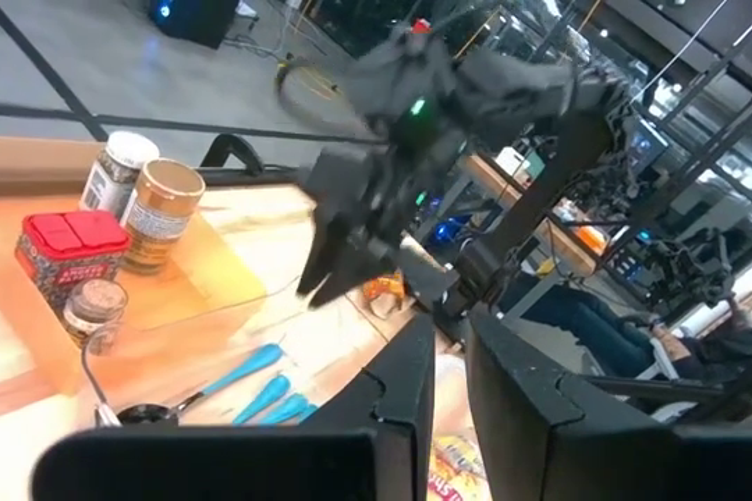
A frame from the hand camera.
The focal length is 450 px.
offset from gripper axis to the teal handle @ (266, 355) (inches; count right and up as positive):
[-6.8, -8.6]
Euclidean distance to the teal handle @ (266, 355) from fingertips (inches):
17.1
